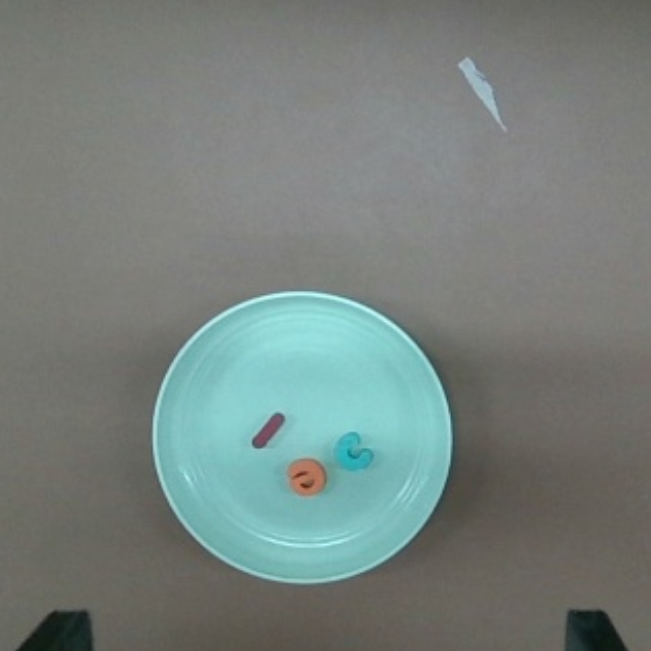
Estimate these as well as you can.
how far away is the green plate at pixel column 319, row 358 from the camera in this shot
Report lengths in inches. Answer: Somewhere near 21.3 inches.
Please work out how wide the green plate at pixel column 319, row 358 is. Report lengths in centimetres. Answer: Probably around 19.8 centimetres.
